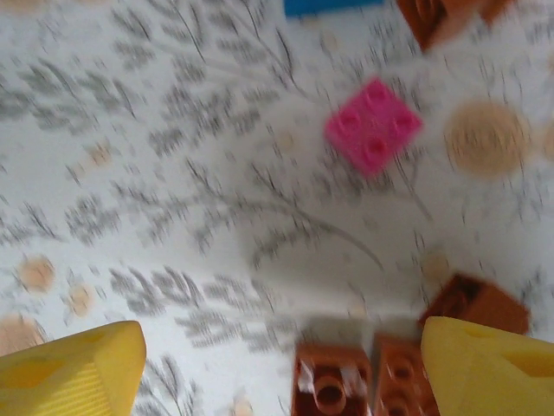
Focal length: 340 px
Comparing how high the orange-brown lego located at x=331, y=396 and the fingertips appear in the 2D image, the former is lower.
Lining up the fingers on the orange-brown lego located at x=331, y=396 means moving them 2.1 centimetres right and 6.0 centimetres down.
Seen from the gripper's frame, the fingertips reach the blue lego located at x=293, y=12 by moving 0.6 centimetres right, 8.9 centimetres up and 11.8 centimetres forward.
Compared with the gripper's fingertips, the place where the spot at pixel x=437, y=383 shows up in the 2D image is lower.
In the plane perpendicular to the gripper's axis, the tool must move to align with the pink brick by 4.0 centimetres right and 4.2 centimetres up.
